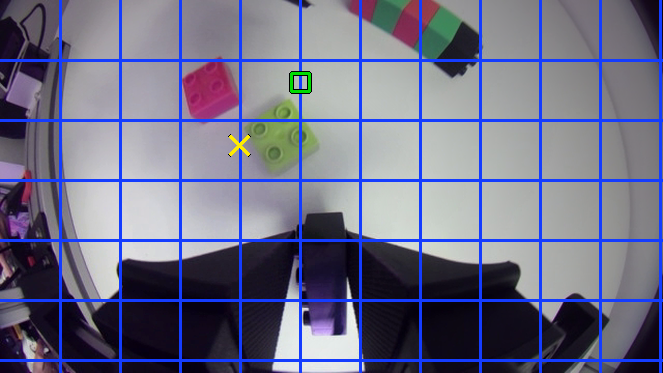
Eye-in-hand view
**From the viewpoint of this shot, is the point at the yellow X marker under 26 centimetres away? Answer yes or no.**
Yes.

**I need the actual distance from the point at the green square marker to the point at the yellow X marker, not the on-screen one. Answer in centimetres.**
6 centimetres.

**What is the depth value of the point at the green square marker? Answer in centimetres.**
15 centimetres.

